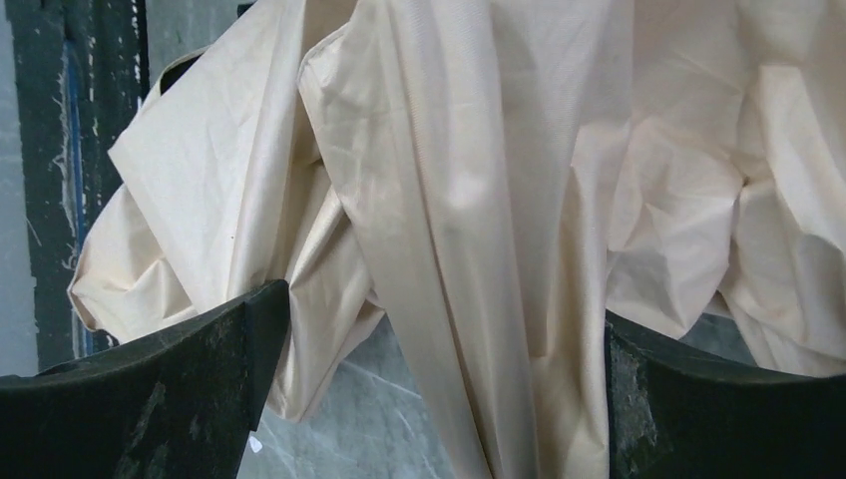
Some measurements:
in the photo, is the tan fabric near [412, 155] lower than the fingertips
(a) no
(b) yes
(a)
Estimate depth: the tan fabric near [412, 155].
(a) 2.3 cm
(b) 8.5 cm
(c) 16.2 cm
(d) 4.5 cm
(b)
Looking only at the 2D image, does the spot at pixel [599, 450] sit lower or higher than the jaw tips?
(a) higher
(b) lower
(b)
